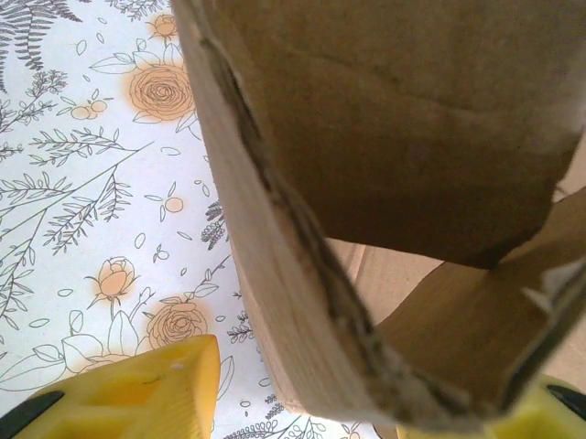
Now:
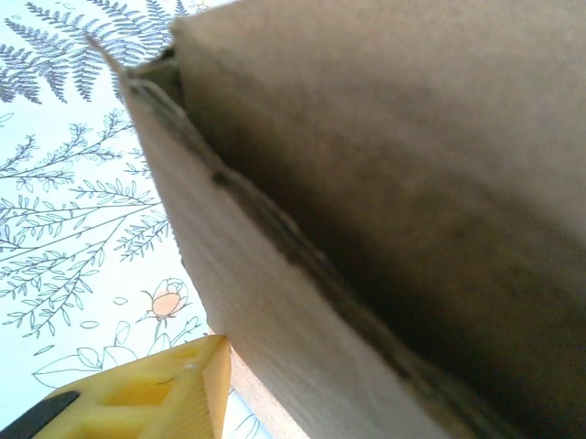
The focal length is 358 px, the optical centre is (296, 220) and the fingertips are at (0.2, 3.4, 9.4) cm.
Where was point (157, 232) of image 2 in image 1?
[85, 217]
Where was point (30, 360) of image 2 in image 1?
out of view
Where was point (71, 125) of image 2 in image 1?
out of view
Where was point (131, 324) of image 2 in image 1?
[83, 311]
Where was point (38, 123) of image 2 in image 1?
out of view
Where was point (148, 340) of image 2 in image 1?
[106, 321]
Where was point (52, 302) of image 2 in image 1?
out of view
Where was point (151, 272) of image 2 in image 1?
[90, 256]
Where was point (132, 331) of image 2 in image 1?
[86, 317]
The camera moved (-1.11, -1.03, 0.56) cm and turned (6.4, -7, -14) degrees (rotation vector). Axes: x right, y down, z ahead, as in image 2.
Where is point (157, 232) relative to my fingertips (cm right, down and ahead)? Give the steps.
Match in image 1: (85, 217)
Lens distortion: small
Corrected for the turn = (85, 217) rotated by (-6.4, 7, 14) degrees = (142, 213)
Disparity in y = 213 - 232 = -19 px
Pixels from centre = 213 - 220 = -7 px
Depth = (focal length · move down - pixels from centre · move ahead) / disparity = (358 · (-1.03) - (-7) · 0.56) / (-19) = (-368.74 - (-3.92)) / (-19) = -364.82 / (-19) = 19.2 cm
Right of the camera = (x - centre x) · depth / focal length = (157 - 296) · 19.2 / 358 = -7.5 cm
Down from the camera = (y - centre y) · depth / focal length = (232 - 220) · 19.2 / 358 = 0.6 cm
Offset = (right, down, depth) - fingertips = (-7.5, 0.6, 19.2) - (0.2, 3.4, 9.4) = (-7.7, -2.8, 9.8) cm
Between the fingers? no
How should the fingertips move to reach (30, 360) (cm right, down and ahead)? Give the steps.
Match in image 1: out of view, so can't triangulate
Estimated depth ≈ 14.9 cm
Right of the camera = (x - centre x) · depth / focal length = (30 - 296) · 14.9 / 358 = -11.1 cm
Down from the camera = (y - centre y) · depth / focal length = (360 - 220) · 14.9 / 358 = 5.8 cm
Offset = (right, down, depth) - fingertips = (-11.1, 5.8, 14.9) - (0.2, 3.4, 9.4) = (-11.3, 2.4, 5.5) cm
Between the fingers? no
